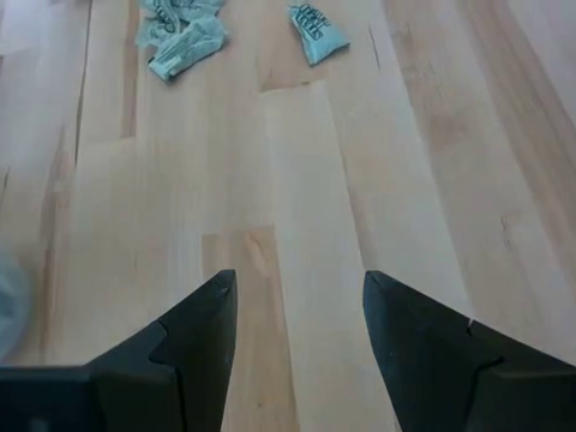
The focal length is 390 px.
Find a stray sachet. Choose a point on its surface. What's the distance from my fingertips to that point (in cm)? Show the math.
Where the fingertips would meet: pixel (302, 287), depth ~ 11.0 cm
Stray sachet: pixel (199, 41), depth ~ 27.3 cm
Ahead = object depth - fingertip depth = 27.3 - 11.0 = 16.3 cm
Right of the fingertips ~ -5.7 cm
Down from the fingertips ~ -14.5 cm
Total distance = sqrt(ahead**2 + right**2 + down**2) = sqrt(16.3**2 + (-5.7)**2 + (-14.5)**2) = 22.5 cm
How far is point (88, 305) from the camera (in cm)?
22.5
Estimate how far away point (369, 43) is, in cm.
25.0
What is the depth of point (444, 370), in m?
0.067
